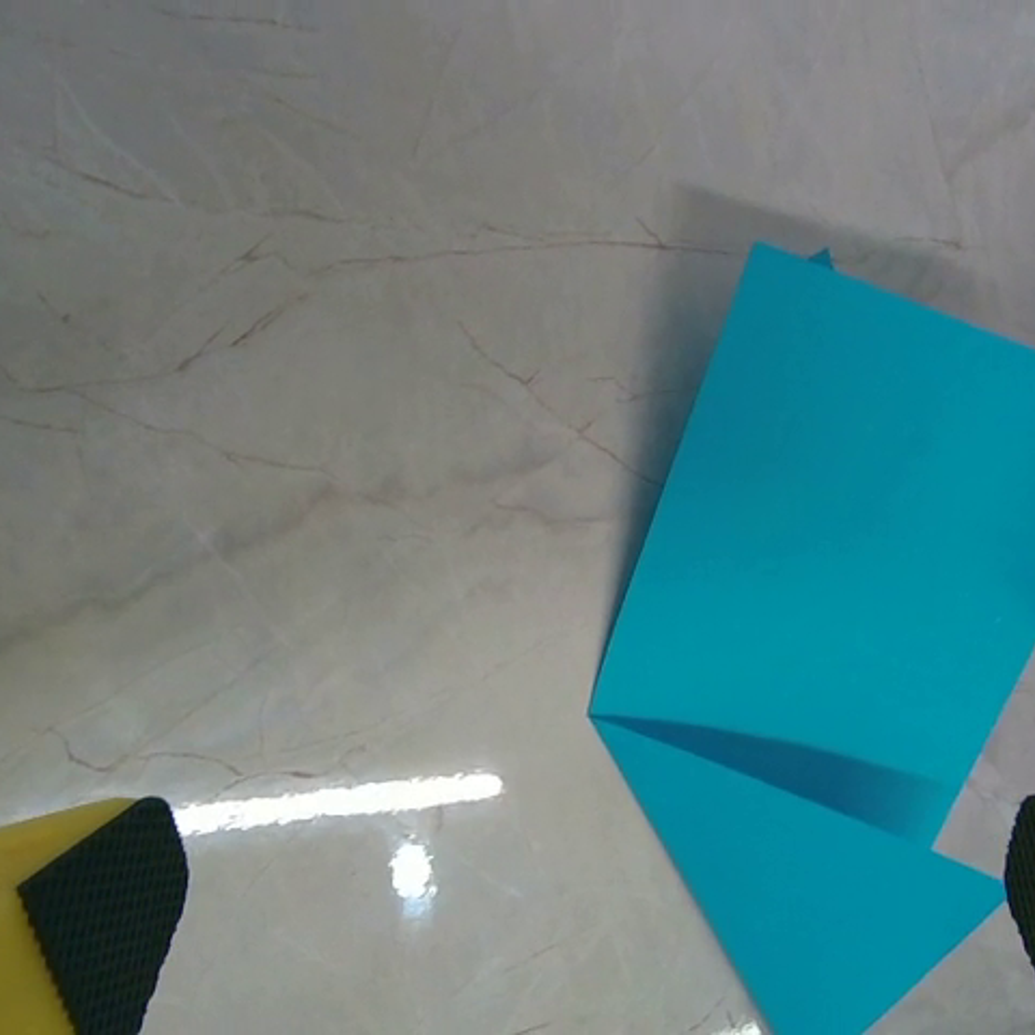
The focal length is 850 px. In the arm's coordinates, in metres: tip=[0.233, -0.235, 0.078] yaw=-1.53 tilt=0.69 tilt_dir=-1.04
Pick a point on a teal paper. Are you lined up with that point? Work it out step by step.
Teal paper: at (891, 484)
Where the gripper would land if lowered vertically: (371, 686)
Offset right in the picture ≈ 0.097 m
Offset up in the picture ≈ 0.030 m
Picture right, in the arm's axes = (cos(yaw), sin(yaw)) = (cos(-1.53), sin(-1.53)) = (0.041, -0.999)
Picture up, in the arm's axes = (-sin(yaw), cos(yaw)) = (0.999, 0.041)
Move = offset right · picture right + offset up · picture up = 0.097 · (0.041, -0.999) + 0.030 · (0.999, 0.041) = (0.034, -0.096) m
Goal = tip + move = (0.233, -0.235) + (0.034, -0.096) = (0.267, -0.331) m
Length of the move = √(0.034² + (-0.096)²) = 0.102 m
Lined up (within 0.02 m)? 0.102 ≥ 0.02, so no
